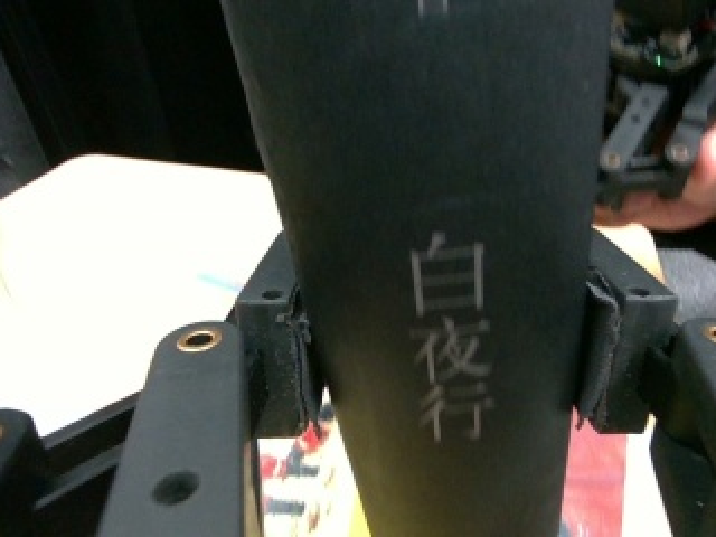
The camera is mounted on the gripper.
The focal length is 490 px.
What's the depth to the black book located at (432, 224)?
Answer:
about 6.1cm
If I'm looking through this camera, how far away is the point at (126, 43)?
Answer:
about 117.8cm
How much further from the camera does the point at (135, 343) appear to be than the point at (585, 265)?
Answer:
about 26.0cm
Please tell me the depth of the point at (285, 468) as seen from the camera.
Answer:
about 20.2cm
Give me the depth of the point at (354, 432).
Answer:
about 8.6cm
